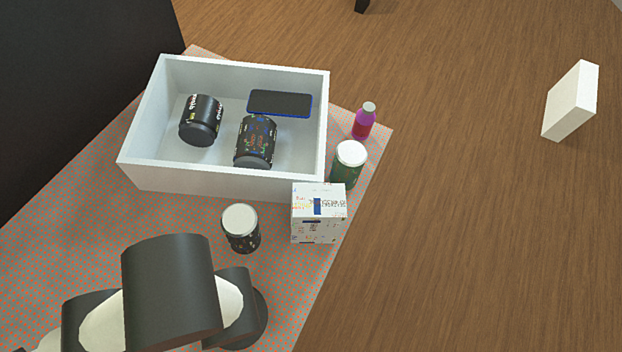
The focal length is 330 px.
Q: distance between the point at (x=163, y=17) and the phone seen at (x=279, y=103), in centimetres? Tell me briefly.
Looks like 42.8 centimetres.
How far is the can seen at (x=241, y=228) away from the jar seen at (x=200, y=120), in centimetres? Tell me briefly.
About 28.7 centimetres.
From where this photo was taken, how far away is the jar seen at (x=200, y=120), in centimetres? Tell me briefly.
72.7 centimetres from the camera.
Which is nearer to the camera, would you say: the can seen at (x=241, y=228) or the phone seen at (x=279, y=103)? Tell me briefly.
The can, by the look of it.
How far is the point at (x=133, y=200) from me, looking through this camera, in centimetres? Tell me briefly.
71.9 centimetres from the camera.
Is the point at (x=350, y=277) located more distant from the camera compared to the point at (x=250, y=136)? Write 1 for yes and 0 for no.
1
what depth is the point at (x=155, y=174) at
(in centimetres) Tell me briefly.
Around 66.2 centimetres.
